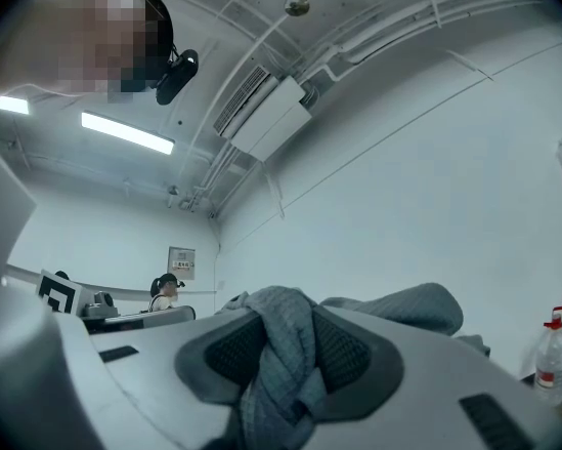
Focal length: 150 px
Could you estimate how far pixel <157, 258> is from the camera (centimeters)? about 219.2 centimeters
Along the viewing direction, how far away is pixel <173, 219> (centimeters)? about 261.1 centimeters
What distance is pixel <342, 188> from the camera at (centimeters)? about 132.2 centimeters
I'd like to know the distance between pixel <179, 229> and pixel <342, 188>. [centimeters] about 281.4 centimeters
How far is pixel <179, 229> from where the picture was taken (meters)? about 2.633 meters
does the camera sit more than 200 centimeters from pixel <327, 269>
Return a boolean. false
